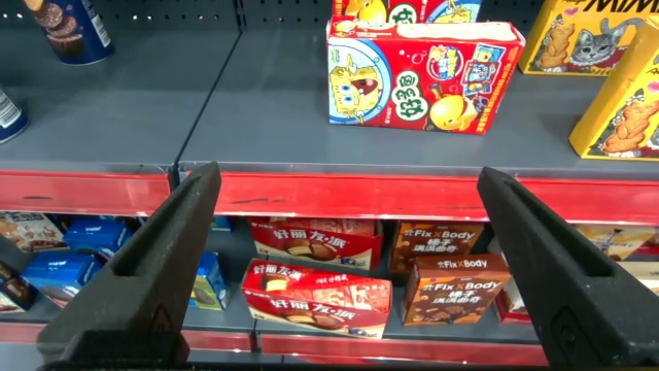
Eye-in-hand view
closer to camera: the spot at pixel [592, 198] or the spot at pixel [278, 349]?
The nearer to the camera, of the spot at pixel [592, 198] and the spot at pixel [278, 349], is the spot at pixel [592, 198].
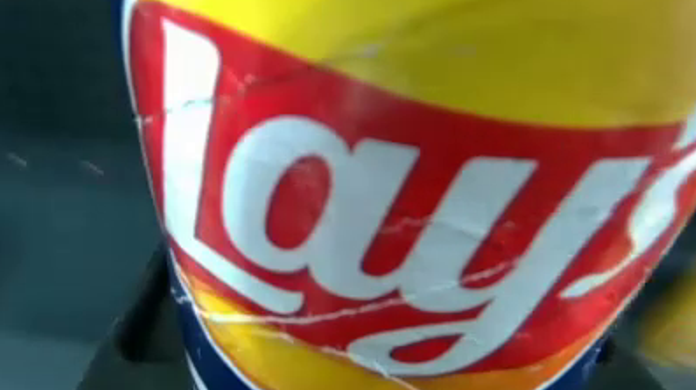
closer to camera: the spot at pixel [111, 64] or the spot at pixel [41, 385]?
The nearer to the camera, of the spot at pixel [111, 64] and the spot at pixel [41, 385], is the spot at pixel [41, 385].
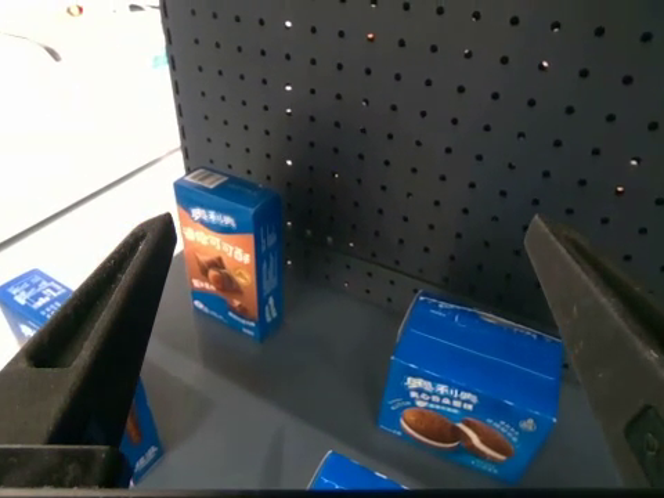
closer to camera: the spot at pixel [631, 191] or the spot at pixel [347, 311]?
The nearer to the camera, of the spot at pixel [631, 191] and the spot at pixel [347, 311], is the spot at pixel [631, 191].
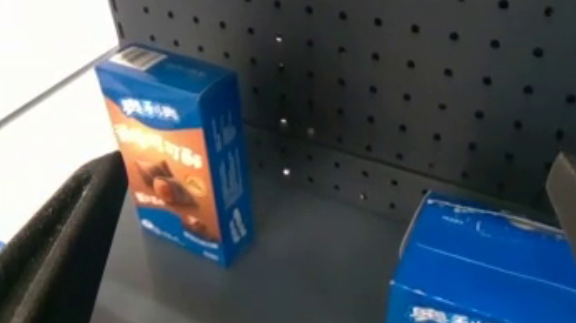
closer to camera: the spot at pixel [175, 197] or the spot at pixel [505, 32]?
The nearer to the camera, of the spot at pixel [175, 197] and the spot at pixel [505, 32], is the spot at pixel [505, 32].
